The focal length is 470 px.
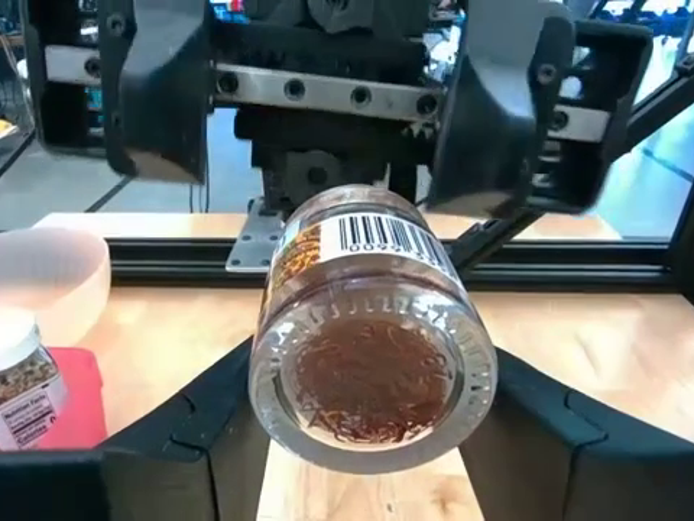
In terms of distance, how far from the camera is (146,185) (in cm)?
300.1

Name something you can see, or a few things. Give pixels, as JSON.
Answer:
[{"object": "clear jar", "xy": [372, 333]}]

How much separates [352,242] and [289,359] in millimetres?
21

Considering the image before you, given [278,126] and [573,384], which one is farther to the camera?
[573,384]

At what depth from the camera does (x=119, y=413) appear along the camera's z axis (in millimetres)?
326

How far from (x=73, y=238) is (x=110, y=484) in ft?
1.516

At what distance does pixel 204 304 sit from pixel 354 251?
39.7 centimetres

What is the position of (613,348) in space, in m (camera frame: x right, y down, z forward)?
(0.217, 0.072, 0.397)

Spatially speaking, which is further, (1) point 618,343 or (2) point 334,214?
(1) point 618,343

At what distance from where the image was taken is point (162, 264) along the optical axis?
0.480 meters

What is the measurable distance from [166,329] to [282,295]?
37.6cm

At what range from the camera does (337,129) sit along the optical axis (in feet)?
0.513

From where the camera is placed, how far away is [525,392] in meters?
0.075

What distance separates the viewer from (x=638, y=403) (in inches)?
13.63

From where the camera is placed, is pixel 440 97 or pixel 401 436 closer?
pixel 401 436

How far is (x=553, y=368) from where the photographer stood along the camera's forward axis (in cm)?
37.5

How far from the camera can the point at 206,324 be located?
41.6 cm

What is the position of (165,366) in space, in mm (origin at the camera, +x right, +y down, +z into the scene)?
(-148, 87, 369)
